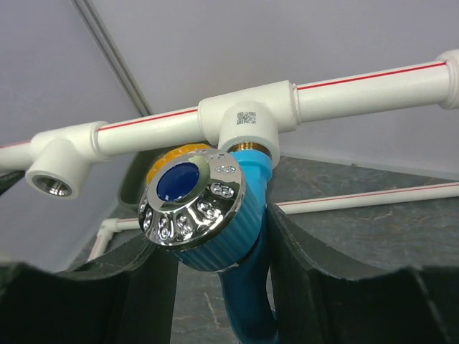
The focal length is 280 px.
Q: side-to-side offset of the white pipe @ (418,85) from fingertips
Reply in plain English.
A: The arm's lateral step to align the jaws with the white pipe @ (418,85) is 11.0 cm right.
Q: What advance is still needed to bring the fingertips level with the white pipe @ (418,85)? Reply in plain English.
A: Ignoring sideways offset, the white pipe @ (418,85) is ahead of the fingertips along the gripper's axis by 5.8 cm.
